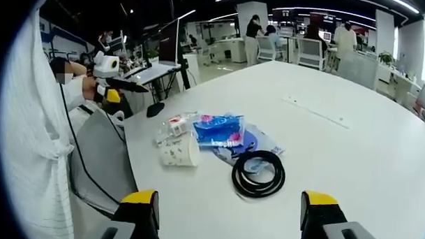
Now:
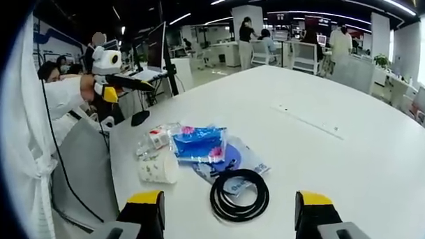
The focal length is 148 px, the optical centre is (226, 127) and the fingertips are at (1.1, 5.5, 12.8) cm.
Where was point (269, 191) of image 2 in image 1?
[284, 170]
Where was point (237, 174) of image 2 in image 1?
[256, 155]
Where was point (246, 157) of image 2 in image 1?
[262, 141]
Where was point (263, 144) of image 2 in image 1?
[276, 130]
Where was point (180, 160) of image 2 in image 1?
[201, 145]
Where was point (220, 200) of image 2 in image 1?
[241, 179]
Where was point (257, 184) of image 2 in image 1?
[274, 163]
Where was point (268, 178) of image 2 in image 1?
[283, 159]
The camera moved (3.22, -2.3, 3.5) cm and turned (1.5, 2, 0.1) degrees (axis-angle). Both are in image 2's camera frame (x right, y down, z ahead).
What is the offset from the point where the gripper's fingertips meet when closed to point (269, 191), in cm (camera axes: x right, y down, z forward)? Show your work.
In image 1: (284, 170)
Lens distortion: too large to triangulate
Depth ≈ 26.4 cm
Right of the camera ≈ 8.4 cm
Down from the camera ≈ 12.6 cm
Offset = (right, down, depth) - fingertips = (8.4, 12.6, 26.4) - (1.1, 5.5, 12.8) = (7.3, 7.1, 13.6) cm
If I closed now, would that point be between the fingertips? no
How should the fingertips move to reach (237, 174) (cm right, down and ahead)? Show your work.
In image 1: (256, 155)
Lens distortion: too large to triangulate
Depth ≈ 27.9 cm
Right of the camera ≈ 2.2 cm
Down from the camera ≈ 9.3 cm
Offset = (right, down, depth) - fingertips = (2.2, 9.3, 27.9) - (1.1, 5.5, 12.8) = (1.1, 3.8, 15.1) cm
If I closed now, would that point be between the fingertips? no
